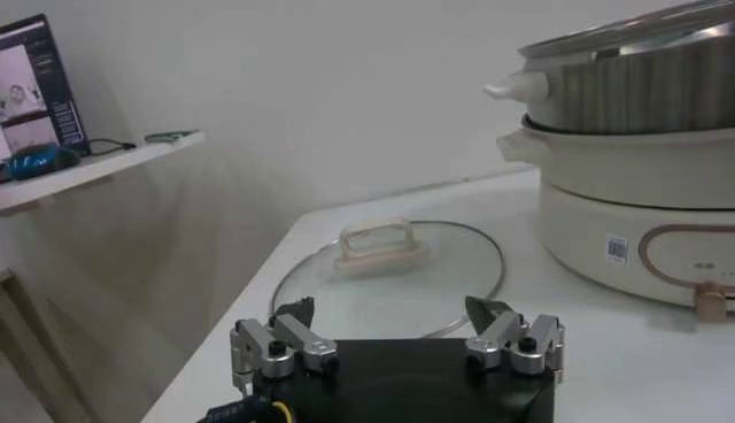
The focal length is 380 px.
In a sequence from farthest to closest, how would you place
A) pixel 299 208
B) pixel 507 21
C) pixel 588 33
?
pixel 299 208 → pixel 507 21 → pixel 588 33

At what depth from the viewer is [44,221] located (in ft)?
2.966

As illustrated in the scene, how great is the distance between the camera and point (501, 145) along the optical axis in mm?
400

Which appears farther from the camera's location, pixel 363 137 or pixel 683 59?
pixel 363 137

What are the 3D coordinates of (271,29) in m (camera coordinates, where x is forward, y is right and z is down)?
(0.681, -0.180, -0.337)

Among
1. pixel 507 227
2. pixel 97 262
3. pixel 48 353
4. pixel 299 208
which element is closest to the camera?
pixel 507 227

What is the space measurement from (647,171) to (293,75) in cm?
59.8

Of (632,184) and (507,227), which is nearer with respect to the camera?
(632,184)

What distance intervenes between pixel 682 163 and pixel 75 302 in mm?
1254

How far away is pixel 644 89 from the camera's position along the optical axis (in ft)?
0.829

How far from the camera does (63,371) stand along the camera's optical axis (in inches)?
42.39

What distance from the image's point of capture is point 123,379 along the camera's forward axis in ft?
3.454

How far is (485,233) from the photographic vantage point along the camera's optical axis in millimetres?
508

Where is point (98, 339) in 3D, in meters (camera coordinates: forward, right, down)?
(1.013, -0.740, 0.337)

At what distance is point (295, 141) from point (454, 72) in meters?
0.324

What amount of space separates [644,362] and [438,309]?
0.171 m

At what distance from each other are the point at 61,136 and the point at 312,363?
82.9cm

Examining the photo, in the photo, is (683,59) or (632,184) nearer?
(683,59)

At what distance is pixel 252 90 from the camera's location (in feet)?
2.377

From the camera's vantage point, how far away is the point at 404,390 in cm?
13.9

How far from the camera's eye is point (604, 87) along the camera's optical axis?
0.897 ft

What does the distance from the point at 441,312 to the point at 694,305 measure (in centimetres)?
20.0

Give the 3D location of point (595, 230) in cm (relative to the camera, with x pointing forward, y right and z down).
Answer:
(32.4, 19.4, 1.3)
